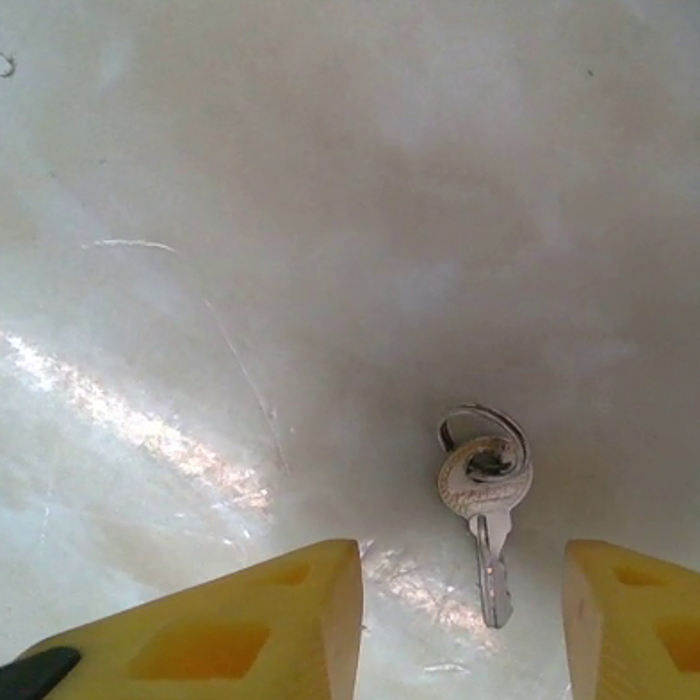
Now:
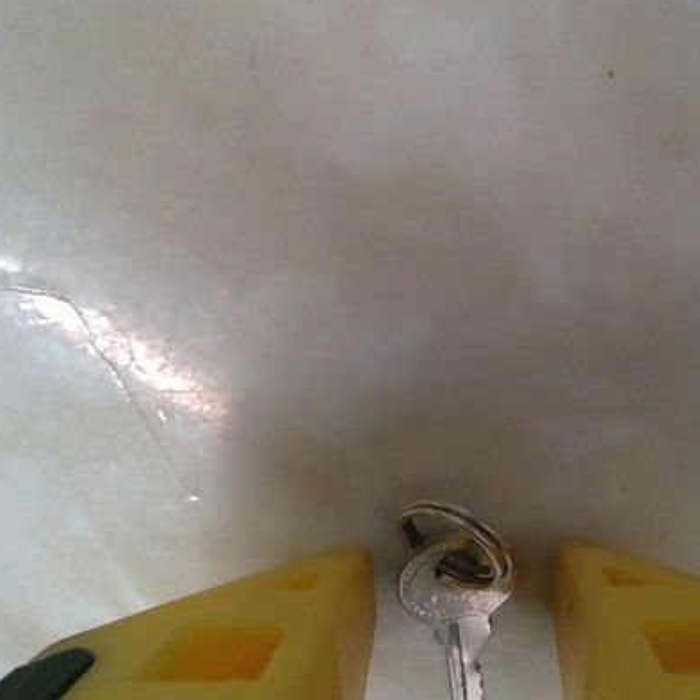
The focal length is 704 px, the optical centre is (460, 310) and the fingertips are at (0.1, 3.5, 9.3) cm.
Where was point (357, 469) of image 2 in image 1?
[402, 388]
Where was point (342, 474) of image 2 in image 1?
[391, 393]
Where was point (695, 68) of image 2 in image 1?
[653, 68]
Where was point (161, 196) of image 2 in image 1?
[251, 171]
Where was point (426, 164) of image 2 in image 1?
[454, 144]
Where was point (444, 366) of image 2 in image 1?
[471, 300]
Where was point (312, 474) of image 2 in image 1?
[367, 394]
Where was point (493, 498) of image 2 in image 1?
[512, 408]
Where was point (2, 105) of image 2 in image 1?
[133, 103]
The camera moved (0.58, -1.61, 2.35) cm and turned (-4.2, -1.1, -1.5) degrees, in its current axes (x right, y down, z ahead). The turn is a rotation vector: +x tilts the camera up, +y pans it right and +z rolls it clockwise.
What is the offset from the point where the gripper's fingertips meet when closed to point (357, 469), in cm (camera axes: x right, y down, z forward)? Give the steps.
Same point in image 1: (402, 388)
Lens distortion: small
Corrected for the turn = (402, 388) rotated by (4.2, 1.1, 1.5) degrees = (415, 335)
Shift in y = 335 − 469 = -134 px
Pixels from centre = 335 − 310 = 25 px
Depth = (focal length × move down − pixels from centre × move ahead) / shift = (704 × (-1.61) − 25 × 2.35) / (-134) = (-1133.44 − 58.75) / (-134) = -1192.19 / (-134) = 8.9 cm
Right of the camera = (x − centre x) × depth / focal length = (357 − 460) × 8.9 / 704 = -1.3 cm
Down from the camera = (y − centre y) × depth / focal length = (469 − 310) × 8.9 / 704 = 2.0 cm
From the fingertips = (right, down, depth) − fingertips = (-1.3, 2.0, 8.9) − (0.1, 3.5, 9.3) = (-1.4, -1.5, -0.4) cm
Between the fingers? maybe
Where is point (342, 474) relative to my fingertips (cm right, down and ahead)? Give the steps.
Same point in image 1: (391, 393)
Lens distortion: small
Corrected for the turn = (391, 393) rotated by (4.2, 1.1, 1.5) degrees = (404, 339)
Shift in y = 339 − 474 = -135 px
Pixels from centre = 339 − 310 = 29 px
Depth = (focal length × move down − pixels from centre × move ahead) / shift = (704 × (-1.61) − 29 × 2.35) / (-135) = (-1133.44 − 68.15) / (-135) = -1201.59 / (-135) = 8.9 cm
Right of the camera = (x − centre x) × depth / focal length = (342 − 460) × 8.9 / 704 = -1.5 cm
Down from the camera = (y − centre y) × depth / focal length = (474 − 310) × 8.9 / 704 = 2.1 cm
From the fingertips = (right, down, depth) − fingertips = (-1.5, 2.1, 8.9) − (0.1, 3.5, 9.3) = (-1.6, -1.4, -0.4) cm
Between the fingers? maybe
